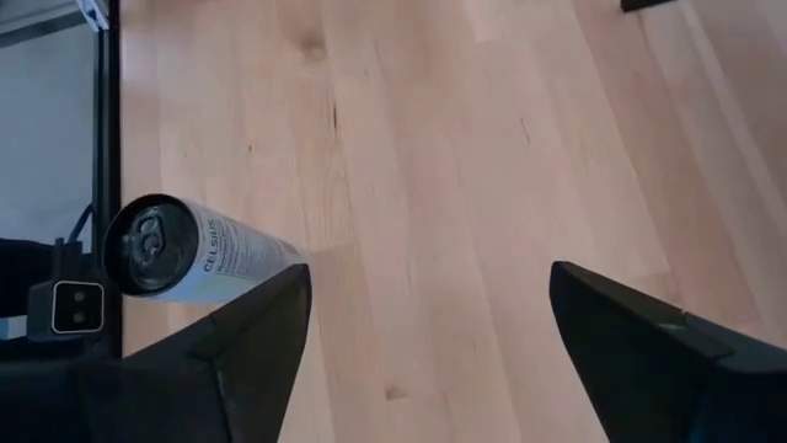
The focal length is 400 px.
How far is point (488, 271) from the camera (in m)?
0.325
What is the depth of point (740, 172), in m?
0.313
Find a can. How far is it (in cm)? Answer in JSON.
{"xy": [187, 256], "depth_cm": 20.1}
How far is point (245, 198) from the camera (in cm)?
37.5
